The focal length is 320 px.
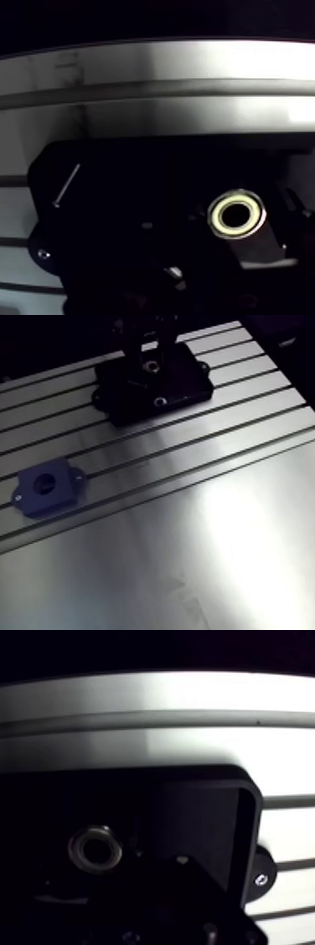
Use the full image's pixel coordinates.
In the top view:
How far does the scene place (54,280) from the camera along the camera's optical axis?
8.82 inches

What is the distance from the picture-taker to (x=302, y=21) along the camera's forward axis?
141mm

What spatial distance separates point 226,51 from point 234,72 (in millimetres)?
11

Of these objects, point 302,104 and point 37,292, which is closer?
point 302,104

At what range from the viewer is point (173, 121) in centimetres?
16.6

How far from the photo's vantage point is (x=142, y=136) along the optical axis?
17.0cm

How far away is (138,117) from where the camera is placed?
0.17m

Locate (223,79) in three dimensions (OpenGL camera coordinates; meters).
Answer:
(0.033, 0.039, -0.156)

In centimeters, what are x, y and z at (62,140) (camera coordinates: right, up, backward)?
(-5.3, 0.9, -17.3)

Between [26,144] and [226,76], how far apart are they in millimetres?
116

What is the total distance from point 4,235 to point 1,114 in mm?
90

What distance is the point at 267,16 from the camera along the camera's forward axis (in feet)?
0.46

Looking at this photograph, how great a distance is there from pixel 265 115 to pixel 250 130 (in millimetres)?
12

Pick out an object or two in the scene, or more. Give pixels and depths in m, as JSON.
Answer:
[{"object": "black holder", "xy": [120, 193], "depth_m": 0.179}, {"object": "bearing", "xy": [238, 214], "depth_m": 0.175}]

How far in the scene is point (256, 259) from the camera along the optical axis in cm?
19.9

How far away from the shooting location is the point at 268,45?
0.15m

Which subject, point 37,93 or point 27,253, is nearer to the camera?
point 37,93

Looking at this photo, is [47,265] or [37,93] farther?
[47,265]
